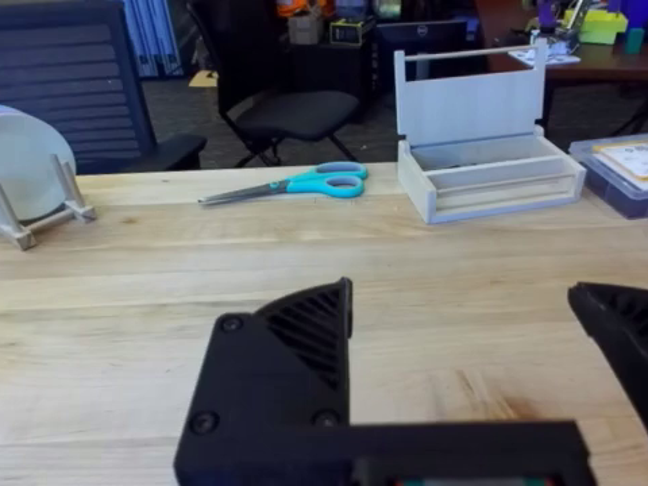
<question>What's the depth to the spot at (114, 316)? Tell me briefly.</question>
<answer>I'd say 441 mm.</answer>
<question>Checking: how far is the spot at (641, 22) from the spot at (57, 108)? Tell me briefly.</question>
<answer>Around 1630 mm.</answer>
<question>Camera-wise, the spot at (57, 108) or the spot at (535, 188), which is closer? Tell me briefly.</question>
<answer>The spot at (535, 188) is closer.</answer>
